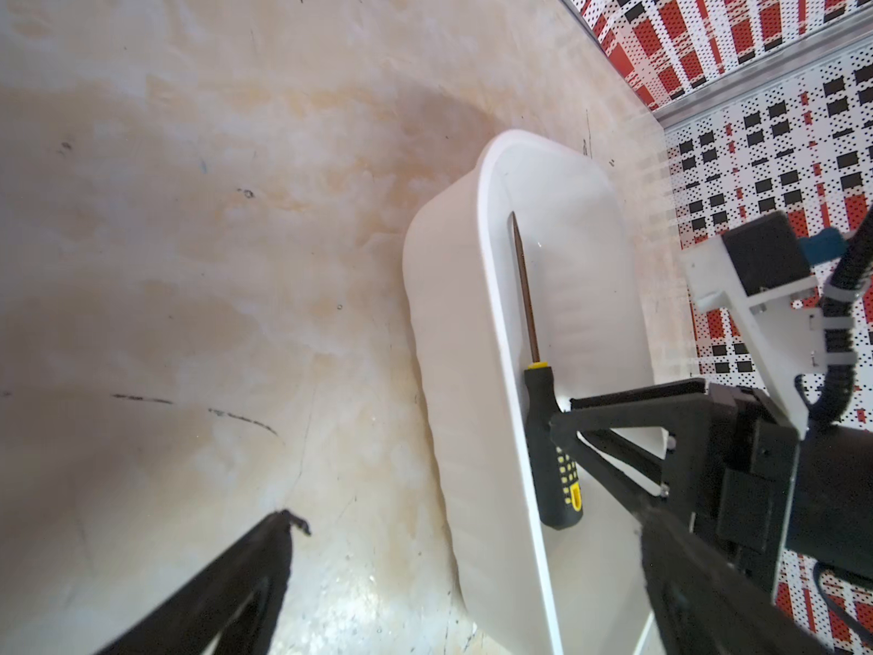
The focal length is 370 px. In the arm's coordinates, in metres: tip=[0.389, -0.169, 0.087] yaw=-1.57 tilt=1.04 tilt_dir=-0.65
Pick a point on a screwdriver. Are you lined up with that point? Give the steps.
Screwdriver: at (555, 481)
Spot straight below the gripper: (317, 497)
Gap right in the picture: about 0.134 m
Gap up in the picture: about -0.002 m
Picture right, in the arm's axes = (cos(yaw), sin(yaw)) = (cos(-1.57), sin(-1.57)) = (0.001, -1.000)
Picture up, in the arm's axes = (-sin(yaw), cos(yaw)) = (1.000, 0.001)
Move = gap right * picture right + gap up * picture up = 0.134 * (0.001, -1.000) + (-0.002) * (1.000, 0.001) = (-0.002, -0.134) m
Target = tip + move = (0.389, -0.169) + (-0.002, -0.134) = (0.387, -0.303) m
Length of the move = sqrt((-0.002)^2 + (-0.134)^2) = 0.134 m
Lined up (within 0.02 m)? 0.134 >= 0.02, so no
